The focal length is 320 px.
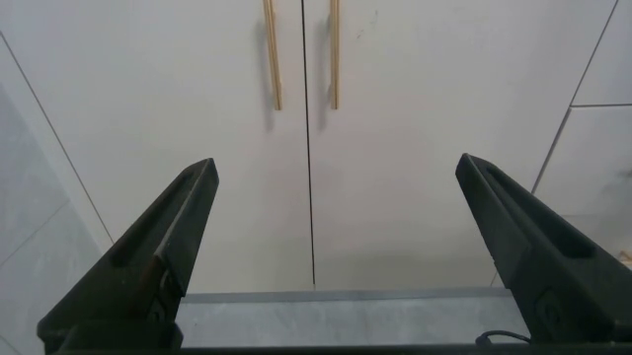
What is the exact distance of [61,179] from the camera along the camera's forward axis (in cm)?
54.0

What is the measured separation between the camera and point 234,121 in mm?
473

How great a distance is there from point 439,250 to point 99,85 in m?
0.639

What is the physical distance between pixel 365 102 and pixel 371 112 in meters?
0.019

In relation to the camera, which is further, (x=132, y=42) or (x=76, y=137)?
(x=76, y=137)

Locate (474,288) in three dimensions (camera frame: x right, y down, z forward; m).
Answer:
(0.385, 0.256, 0.776)

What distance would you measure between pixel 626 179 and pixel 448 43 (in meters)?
0.421

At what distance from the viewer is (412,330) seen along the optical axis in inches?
29.83

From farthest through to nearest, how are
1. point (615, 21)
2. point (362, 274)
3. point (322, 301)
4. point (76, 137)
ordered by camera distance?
point (322, 301) > point (362, 274) > point (76, 137) > point (615, 21)

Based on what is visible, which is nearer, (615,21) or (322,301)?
(615,21)

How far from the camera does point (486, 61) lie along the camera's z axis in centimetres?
42.8

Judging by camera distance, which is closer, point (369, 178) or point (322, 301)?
point (369, 178)

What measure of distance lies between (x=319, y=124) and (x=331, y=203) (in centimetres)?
15.0

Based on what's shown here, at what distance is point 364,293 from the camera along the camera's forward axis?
787 millimetres

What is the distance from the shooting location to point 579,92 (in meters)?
0.455

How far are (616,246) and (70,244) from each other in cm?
103.6

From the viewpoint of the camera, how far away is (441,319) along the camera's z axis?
30.48 inches

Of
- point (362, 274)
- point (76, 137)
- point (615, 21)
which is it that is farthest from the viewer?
point (362, 274)

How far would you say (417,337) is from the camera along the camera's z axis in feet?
2.449

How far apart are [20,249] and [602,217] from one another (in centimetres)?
98.0

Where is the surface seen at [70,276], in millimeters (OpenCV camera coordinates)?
(-432, 166, 567)

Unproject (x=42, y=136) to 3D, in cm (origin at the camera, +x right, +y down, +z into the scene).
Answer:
(-41.9, -7.1, 49.3)

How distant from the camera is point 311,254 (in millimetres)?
635
